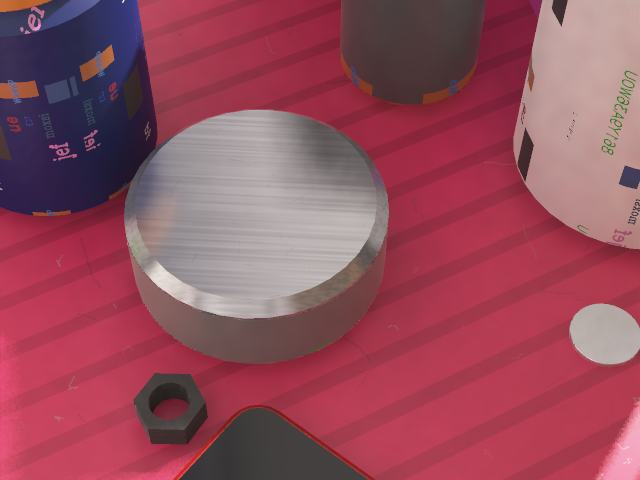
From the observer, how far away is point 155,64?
1.496ft

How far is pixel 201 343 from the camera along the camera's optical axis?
0.368 m

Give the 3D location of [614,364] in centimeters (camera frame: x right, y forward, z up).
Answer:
(9.5, 37.5, -4.0)

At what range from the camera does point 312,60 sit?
458 millimetres

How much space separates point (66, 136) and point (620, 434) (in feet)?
0.651

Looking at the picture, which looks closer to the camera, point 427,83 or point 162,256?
point 162,256

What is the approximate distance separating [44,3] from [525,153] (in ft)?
0.560

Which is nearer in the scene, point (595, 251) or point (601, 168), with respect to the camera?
point (601, 168)

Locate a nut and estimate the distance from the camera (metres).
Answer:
[166,391], 0.364 metres

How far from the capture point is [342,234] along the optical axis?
36.4 cm

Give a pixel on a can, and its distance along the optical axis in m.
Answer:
(257, 235), 0.363 m

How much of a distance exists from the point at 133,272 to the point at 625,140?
0.167 m

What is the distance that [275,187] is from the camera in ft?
1.230

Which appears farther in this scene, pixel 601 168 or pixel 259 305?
pixel 601 168

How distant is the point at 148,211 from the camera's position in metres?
0.369

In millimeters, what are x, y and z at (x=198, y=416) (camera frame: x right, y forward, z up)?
(-37, 357, -54)

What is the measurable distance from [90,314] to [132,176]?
5.3cm

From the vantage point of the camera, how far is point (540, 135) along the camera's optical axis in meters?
0.390

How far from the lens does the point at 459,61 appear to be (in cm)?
42.7
